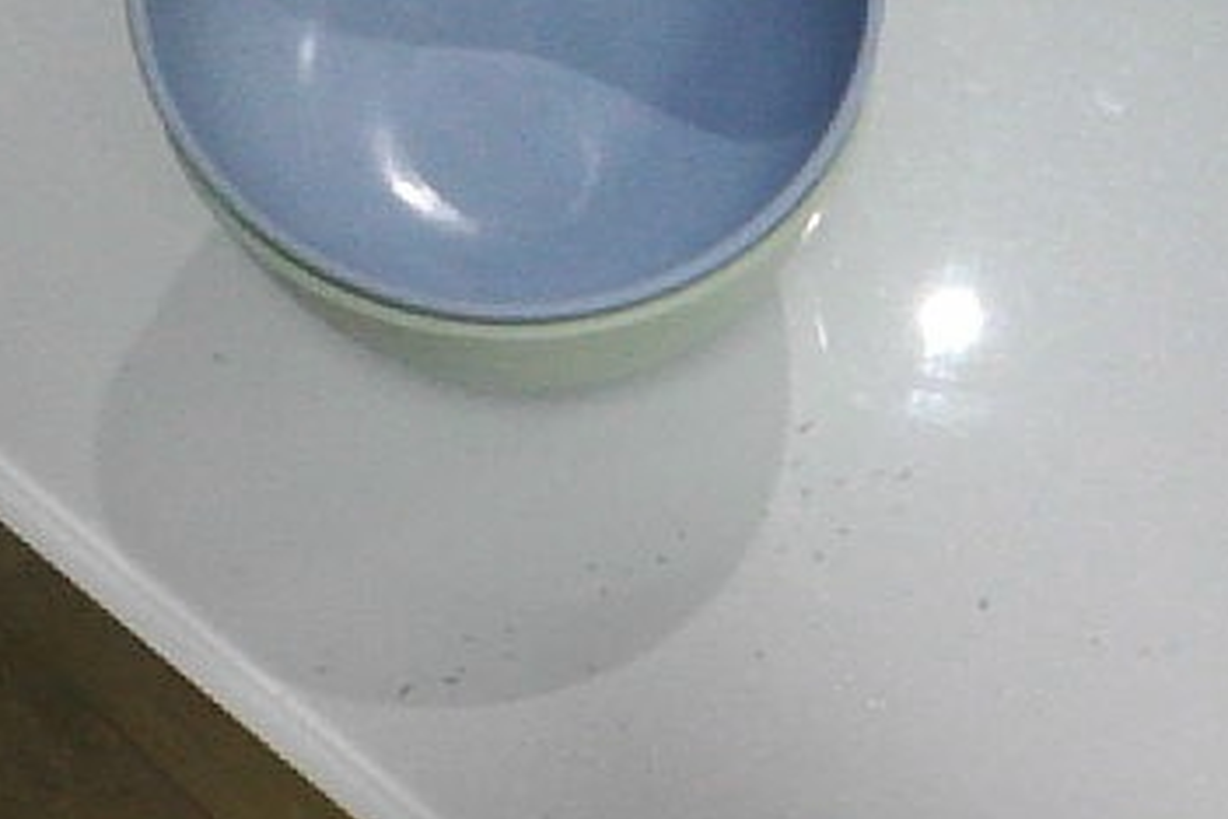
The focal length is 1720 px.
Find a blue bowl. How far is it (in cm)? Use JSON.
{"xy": [509, 57], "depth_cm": 36.8}
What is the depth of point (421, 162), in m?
0.362
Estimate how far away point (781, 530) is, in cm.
35.2
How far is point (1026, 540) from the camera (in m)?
0.354
